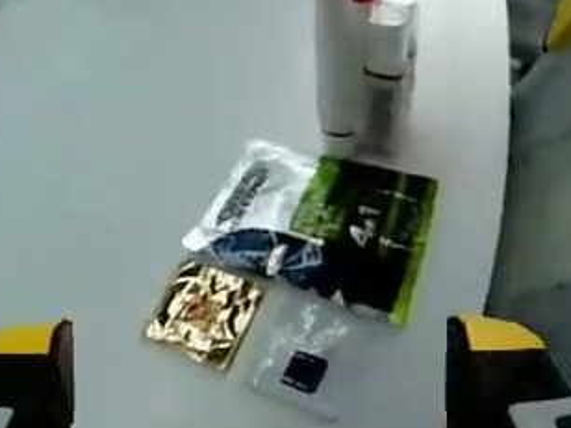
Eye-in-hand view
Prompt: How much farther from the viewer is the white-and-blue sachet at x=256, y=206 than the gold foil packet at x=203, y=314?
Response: roughly 4.4cm

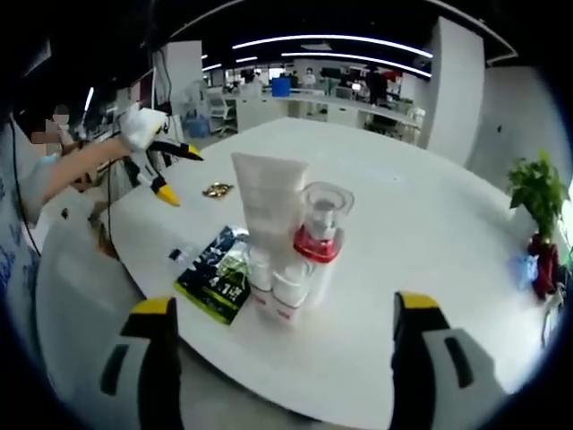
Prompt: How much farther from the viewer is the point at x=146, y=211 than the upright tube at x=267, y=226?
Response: roughly 21.9cm

